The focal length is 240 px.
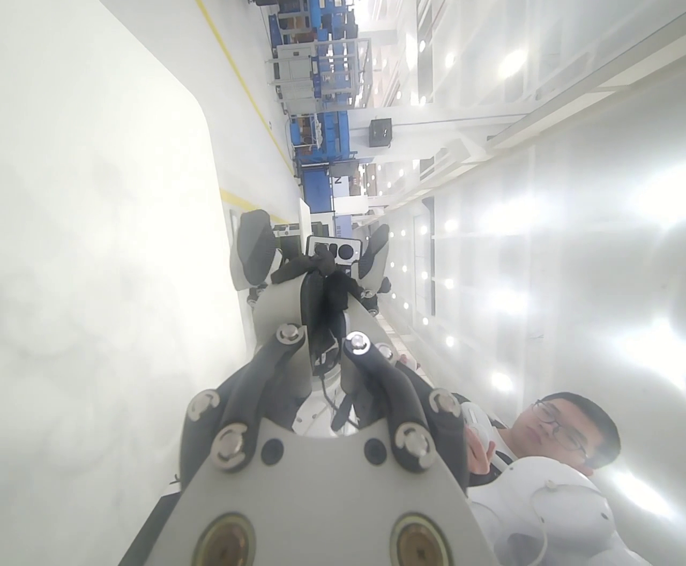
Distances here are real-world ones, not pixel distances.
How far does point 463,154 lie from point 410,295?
3663 millimetres

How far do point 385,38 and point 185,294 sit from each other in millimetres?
6523

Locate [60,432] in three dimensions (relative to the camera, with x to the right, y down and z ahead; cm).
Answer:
(-23.2, 13.1, 20.6)

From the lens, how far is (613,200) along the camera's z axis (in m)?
3.02

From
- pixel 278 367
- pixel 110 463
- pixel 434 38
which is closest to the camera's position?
pixel 278 367

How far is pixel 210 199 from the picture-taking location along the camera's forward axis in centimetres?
50.7

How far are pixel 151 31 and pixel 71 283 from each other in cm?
196.2

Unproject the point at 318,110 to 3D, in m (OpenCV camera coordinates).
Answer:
(-0.218, -3.302, 4.615)

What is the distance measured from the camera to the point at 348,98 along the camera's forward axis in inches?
181.57

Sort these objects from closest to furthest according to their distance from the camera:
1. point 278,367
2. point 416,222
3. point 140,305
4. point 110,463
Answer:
1. point 278,367
2. point 110,463
3. point 140,305
4. point 416,222

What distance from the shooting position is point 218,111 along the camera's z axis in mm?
2142

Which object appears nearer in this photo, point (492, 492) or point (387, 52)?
point (492, 492)

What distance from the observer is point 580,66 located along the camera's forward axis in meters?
3.05

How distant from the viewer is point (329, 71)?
4.36 m

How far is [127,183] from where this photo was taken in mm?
303

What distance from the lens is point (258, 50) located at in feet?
11.35

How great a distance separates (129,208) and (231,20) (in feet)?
11.69

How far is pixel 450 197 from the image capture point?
5.50 meters

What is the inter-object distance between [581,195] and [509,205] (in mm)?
995

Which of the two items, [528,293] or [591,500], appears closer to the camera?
[591,500]

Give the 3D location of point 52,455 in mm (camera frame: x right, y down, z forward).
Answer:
(-231, 145, 199)

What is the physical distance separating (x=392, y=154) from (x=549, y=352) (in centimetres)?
448.7

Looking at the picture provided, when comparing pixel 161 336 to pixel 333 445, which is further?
pixel 161 336
